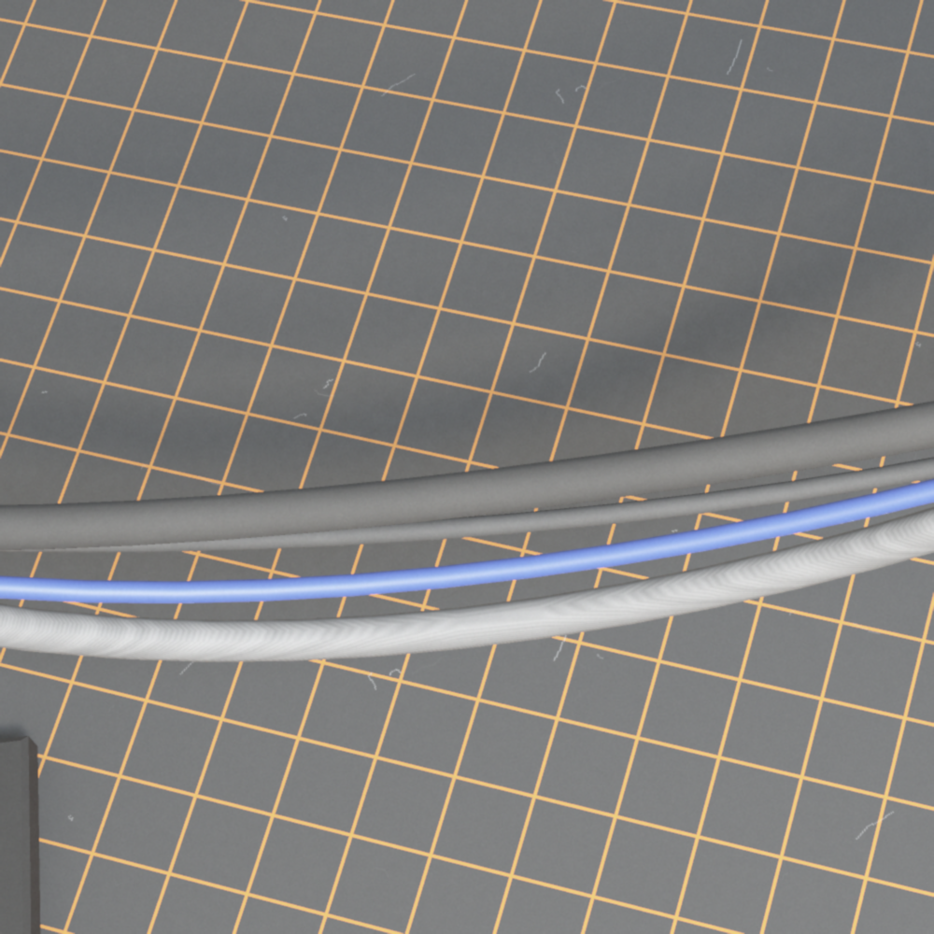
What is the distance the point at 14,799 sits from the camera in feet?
2.85

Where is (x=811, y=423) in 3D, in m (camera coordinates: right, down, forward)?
(0.079, -0.010, 0.623)

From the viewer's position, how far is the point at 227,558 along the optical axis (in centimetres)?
90.9

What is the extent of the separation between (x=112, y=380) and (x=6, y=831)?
16.8cm

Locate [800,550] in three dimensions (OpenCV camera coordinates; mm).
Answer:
(85, 21, 688)

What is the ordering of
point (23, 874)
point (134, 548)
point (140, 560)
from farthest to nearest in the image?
point (140, 560)
point (23, 874)
point (134, 548)

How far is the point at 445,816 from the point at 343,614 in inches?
3.11

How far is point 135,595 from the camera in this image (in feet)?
2.20

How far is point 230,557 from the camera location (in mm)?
909

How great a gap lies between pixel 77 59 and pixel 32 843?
0.994 feet

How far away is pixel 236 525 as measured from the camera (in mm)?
631

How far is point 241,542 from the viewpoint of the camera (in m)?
0.65

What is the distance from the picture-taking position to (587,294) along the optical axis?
0.93 meters

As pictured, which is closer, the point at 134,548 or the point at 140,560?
the point at 134,548

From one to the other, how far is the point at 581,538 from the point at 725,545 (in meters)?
0.23

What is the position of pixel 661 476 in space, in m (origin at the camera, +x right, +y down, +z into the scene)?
(0.045, 0.002, 0.625)

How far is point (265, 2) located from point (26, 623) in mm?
381

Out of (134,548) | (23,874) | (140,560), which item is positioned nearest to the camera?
(134,548)

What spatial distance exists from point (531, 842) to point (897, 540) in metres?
0.22

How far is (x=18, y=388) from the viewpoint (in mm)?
946

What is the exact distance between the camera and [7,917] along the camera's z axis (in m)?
0.85

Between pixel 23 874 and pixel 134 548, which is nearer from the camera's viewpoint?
pixel 134 548
